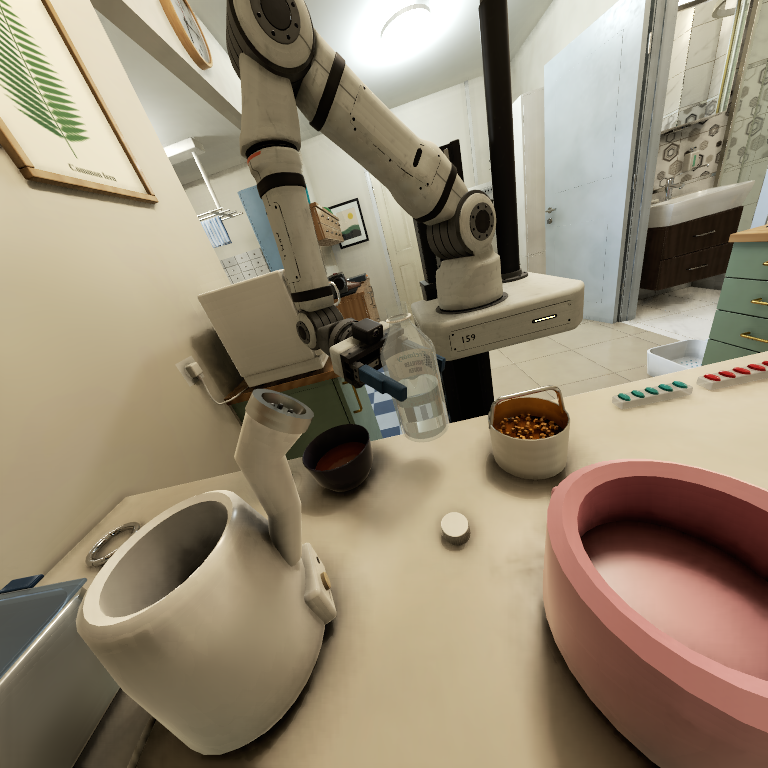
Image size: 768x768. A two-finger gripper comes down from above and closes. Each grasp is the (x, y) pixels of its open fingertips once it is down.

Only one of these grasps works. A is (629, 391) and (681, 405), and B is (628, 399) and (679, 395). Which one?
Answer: A

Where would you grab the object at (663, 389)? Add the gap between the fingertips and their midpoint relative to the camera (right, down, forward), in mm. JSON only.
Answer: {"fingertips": [[652, 384], [684, 404]], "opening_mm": 62, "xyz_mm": [436, 15, 420]}

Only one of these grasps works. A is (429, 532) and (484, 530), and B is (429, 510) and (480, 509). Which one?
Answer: A

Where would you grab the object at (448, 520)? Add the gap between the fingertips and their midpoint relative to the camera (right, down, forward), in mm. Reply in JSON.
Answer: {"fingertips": [[433, 535], [478, 527]], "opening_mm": 52, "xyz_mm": [85, 174, 321]}

